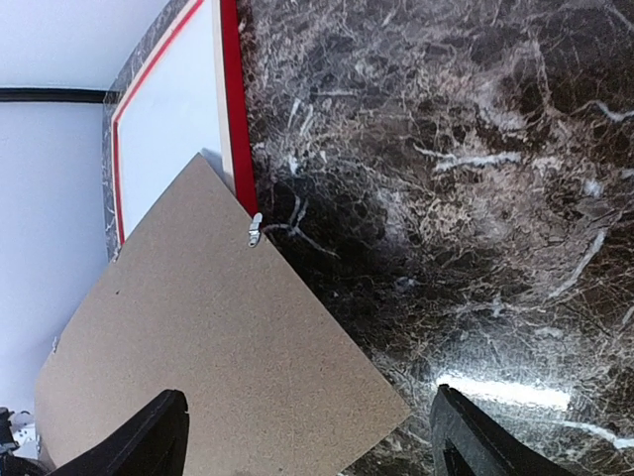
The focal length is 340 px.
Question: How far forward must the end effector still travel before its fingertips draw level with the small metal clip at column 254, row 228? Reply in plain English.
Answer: About 13.9 cm, forward only.

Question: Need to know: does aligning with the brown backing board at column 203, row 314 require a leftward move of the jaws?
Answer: yes

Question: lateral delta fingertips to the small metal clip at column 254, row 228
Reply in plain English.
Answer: It's 3.6 cm left.

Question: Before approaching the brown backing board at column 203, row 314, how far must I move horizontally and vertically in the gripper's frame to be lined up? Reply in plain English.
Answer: You'd move 7.0 cm left and 5.0 cm down.

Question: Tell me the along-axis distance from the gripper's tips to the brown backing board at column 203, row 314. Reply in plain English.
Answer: 10.9 cm more.

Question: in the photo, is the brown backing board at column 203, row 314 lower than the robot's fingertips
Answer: No.

